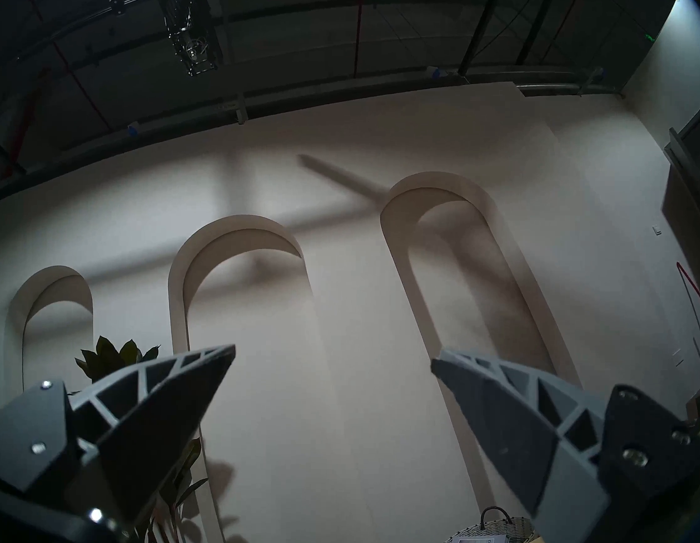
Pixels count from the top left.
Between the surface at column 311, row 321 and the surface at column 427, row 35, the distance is 13.6 ft.
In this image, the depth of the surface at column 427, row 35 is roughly 12.0 ft.
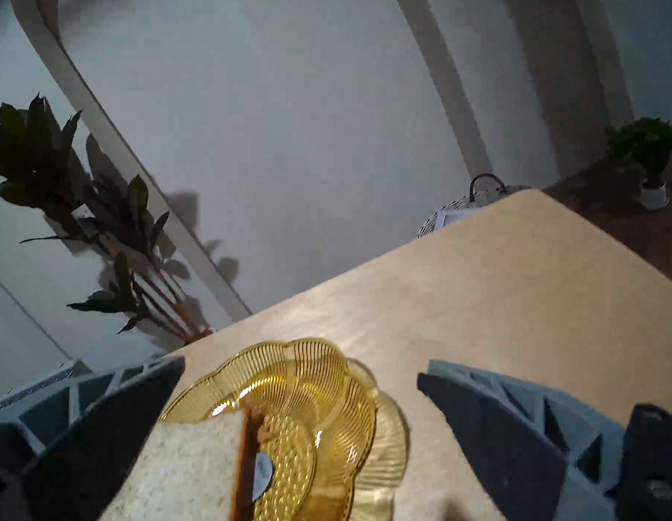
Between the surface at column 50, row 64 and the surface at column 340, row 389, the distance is 5.8 ft.
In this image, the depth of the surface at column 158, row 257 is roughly 5.3 ft.
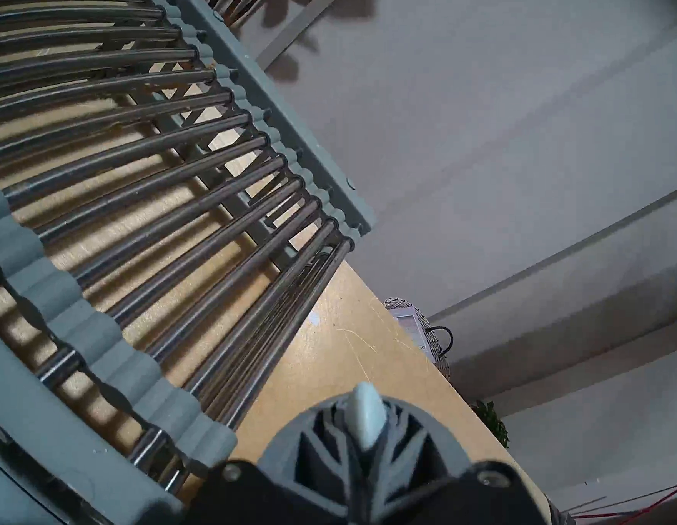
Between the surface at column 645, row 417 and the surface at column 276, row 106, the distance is 7.8 ft.
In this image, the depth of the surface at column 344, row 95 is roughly 5.1 ft.
